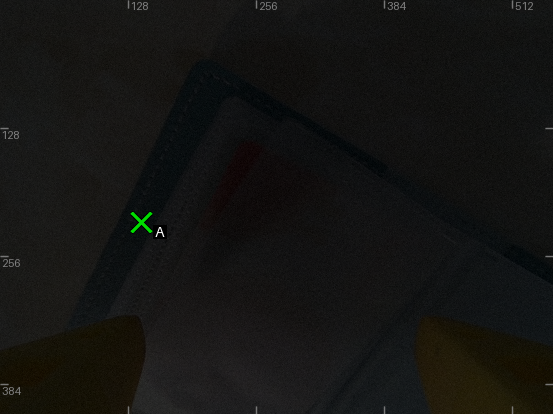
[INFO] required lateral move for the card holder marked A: left
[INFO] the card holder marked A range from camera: 4 inches
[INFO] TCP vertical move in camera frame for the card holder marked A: up
